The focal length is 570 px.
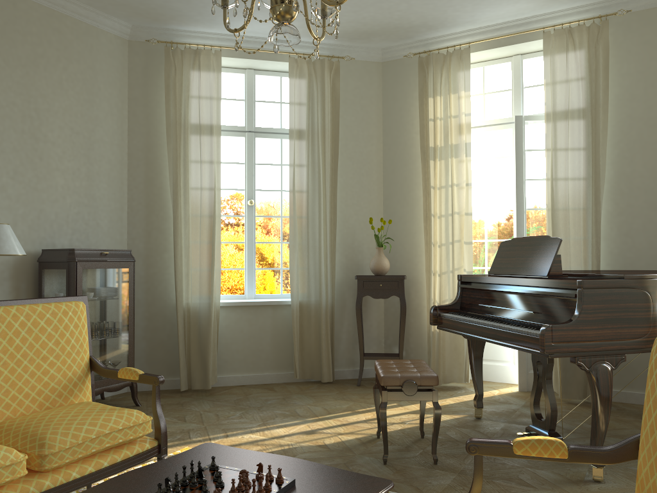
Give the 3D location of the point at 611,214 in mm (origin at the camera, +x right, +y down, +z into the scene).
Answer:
(2562, -294, 5157)

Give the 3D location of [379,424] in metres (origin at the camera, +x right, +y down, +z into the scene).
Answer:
(0.36, 1.27, 4.07)

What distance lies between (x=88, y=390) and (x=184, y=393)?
8.39 ft

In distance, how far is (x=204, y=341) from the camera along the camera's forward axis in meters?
5.54

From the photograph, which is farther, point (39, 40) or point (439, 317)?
point (39, 40)

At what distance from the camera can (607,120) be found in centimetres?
504

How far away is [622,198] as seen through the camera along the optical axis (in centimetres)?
511

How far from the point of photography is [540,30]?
5.50 metres

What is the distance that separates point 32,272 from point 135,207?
121 cm

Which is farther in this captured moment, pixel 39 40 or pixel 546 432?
pixel 39 40

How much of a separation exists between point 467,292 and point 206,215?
8.70 ft

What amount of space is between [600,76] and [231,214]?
12.6 ft

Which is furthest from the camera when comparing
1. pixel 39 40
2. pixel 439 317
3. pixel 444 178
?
pixel 444 178

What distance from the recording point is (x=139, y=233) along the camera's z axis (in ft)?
18.6

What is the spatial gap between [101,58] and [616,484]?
539 centimetres

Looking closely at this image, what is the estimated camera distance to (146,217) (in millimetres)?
5687

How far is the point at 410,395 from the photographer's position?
3516mm

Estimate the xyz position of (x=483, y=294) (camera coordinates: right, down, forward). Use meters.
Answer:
(1.17, 0.36, 4.28)

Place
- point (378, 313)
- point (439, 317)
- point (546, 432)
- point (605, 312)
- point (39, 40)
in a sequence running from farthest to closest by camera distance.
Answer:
point (378, 313)
point (39, 40)
point (439, 317)
point (546, 432)
point (605, 312)

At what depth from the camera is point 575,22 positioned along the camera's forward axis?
5179 millimetres

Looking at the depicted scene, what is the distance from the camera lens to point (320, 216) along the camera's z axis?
5917 mm

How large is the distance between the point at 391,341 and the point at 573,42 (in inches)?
136

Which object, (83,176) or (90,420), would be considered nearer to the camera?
(90,420)
